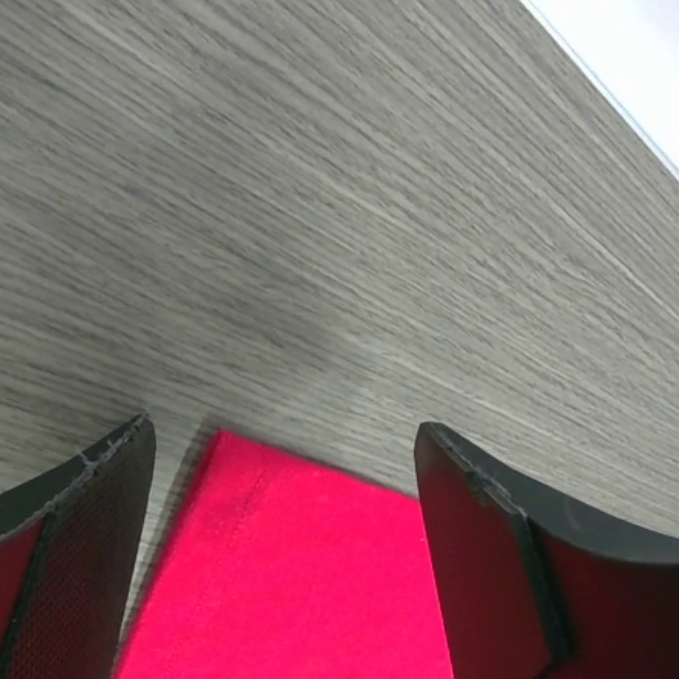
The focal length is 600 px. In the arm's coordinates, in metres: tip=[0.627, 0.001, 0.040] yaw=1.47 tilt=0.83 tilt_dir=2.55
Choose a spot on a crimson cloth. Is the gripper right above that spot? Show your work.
Crimson cloth: at (291, 606)
Going straight down, the gripper lands at: (254, 410)
Error right in the picture ≈ 0.014 m
Error up in the picture ≈ -0.066 m
Picture right, in the arm's axes = (cos(yaw), sin(yaw)) = (cos(1.47), sin(1.47)) = (0.101, 0.995)
Picture up, in the arm's axes = (-sin(yaw), cos(yaw)) = (-0.995, 0.101)
Move = error right × picture right + error up × picture up = 0.014 × (0.101, 0.995) + (-0.066) × (-0.995, 0.101) = (0.067, 0.007) m
Goal = tip + move = (0.627, 0.001) + (0.067, 0.007) = (0.694, 0.008) m
Distance to move = √(0.067² + 0.007²) = 0.067 m
Lined up (within 0.02 m)? 0.067 ≥ 0.02, so no
